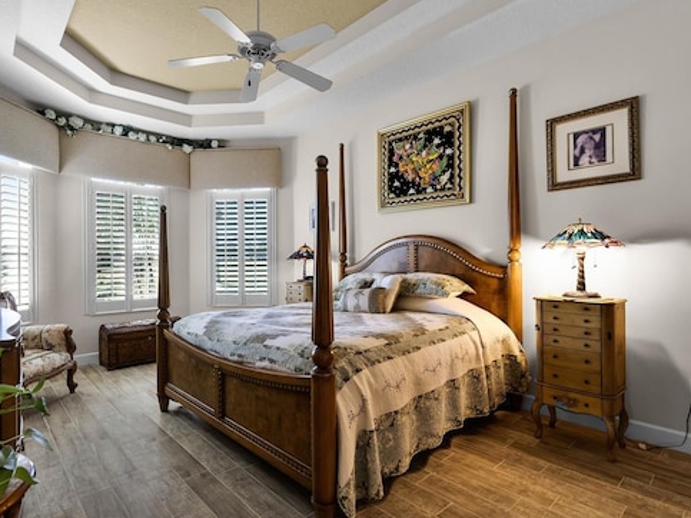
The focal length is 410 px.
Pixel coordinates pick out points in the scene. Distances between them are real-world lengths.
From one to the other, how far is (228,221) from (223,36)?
2576 millimetres

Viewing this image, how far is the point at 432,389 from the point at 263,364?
1.00 m

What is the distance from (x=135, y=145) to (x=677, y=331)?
5573 mm

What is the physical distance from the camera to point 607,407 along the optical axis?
102 inches

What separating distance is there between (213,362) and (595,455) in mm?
2444

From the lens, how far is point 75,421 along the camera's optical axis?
293cm

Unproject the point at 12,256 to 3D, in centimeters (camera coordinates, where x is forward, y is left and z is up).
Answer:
(392, 343, 2)

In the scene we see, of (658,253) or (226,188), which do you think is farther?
(226,188)

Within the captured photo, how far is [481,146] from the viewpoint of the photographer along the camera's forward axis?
3693 millimetres

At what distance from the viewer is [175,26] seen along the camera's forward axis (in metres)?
3.31

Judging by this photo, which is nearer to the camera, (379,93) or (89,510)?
(89,510)

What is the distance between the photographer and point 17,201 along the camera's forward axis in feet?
13.1

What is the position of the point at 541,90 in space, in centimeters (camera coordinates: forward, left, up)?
(335, -154, 133)

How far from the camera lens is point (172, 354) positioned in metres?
3.07

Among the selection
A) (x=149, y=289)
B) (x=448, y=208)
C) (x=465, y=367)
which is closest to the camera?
(x=465, y=367)

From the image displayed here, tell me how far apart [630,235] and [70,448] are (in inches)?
158

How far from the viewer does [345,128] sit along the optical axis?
483 centimetres

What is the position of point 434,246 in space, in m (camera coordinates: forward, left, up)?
(3.89, -0.82, 0.11)

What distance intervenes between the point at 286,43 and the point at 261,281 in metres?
3.49

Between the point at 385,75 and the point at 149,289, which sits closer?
the point at 385,75

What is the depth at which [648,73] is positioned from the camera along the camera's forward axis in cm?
287

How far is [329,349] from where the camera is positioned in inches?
72.4

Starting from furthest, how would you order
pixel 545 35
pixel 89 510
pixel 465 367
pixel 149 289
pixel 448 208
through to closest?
pixel 149 289, pixel 448 208, pixel 545 35, pixel 465 367, pixel 89 510
